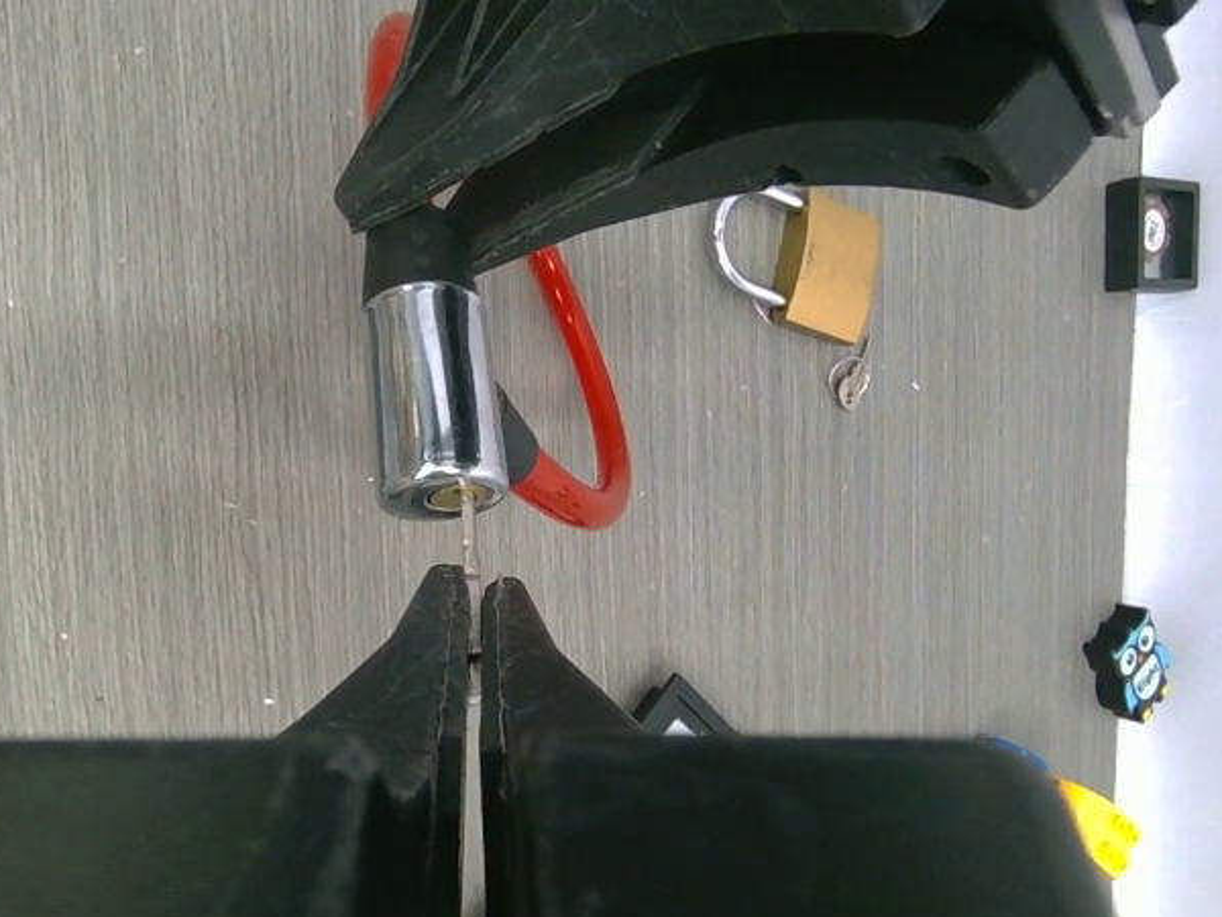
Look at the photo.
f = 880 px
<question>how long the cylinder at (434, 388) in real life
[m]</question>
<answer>0.044 m</answer>
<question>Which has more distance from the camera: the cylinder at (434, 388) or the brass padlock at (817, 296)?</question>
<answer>the brass padlock</answer>
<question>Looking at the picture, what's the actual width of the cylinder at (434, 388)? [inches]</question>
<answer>0.9 in</answer>
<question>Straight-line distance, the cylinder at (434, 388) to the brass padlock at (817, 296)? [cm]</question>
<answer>33.2 cm</answer>
